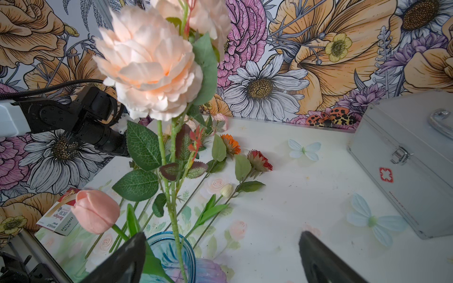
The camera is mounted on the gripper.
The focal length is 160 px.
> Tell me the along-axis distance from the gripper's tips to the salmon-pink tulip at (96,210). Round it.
Close to 0.05 meters.
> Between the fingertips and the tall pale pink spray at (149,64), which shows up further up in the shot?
In the shot, the tall pale pink spray at (149,64) appears further up.
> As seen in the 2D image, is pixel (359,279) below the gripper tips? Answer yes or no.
Yes.
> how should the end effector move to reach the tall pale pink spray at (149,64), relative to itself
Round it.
It needs 0.05 meters left, 0.09 meters up and 0.04 meters forward.
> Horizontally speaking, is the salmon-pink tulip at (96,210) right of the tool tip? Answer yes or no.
No
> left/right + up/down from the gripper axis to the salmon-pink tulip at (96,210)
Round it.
The sideways and vertical offset from the gripper's axis to the salmon-pink tulip at (96,210) is 0.13 meters left and 0.03 meters down.
